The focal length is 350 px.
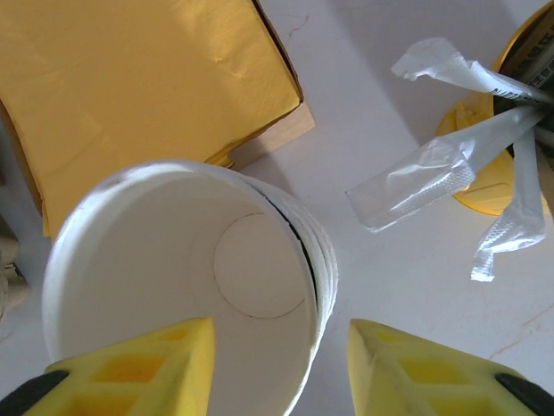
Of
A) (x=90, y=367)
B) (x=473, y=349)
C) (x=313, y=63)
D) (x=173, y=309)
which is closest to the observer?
(x=90, y=367)

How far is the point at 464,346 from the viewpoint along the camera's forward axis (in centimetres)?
24.4

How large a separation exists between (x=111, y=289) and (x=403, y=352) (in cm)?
11.0

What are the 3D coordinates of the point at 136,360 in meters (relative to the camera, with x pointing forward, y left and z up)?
(0.072, 0.029, -0.031)

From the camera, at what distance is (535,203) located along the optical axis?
0.096 meters

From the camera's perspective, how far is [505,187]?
0.545 ft

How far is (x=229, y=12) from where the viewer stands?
23.3 cm

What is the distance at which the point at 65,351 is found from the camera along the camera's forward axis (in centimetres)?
11.3

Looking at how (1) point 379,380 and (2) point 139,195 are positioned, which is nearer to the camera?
(1) point 379,380

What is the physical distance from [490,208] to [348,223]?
93mm

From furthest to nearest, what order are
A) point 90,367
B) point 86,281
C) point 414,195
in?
point 86,281
point 414,195
point 90,367

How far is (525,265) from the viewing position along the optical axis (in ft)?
0.779

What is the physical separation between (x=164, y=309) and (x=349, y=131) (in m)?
0.183

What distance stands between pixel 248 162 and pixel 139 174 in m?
0.169

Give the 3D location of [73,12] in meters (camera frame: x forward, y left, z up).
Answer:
(0.261, 0.153, 0.147)

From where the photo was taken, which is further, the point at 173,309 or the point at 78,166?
the point at 78,166

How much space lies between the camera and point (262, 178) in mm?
281

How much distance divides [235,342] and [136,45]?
0.701 feet

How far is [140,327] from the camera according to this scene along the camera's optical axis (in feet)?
0.480

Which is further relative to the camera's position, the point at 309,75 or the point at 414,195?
the point at 309,75

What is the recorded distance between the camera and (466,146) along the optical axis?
0.092m

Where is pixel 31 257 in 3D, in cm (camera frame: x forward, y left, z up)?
(32.9, 23.3, -4.7)

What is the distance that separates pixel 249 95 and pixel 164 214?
0.113m
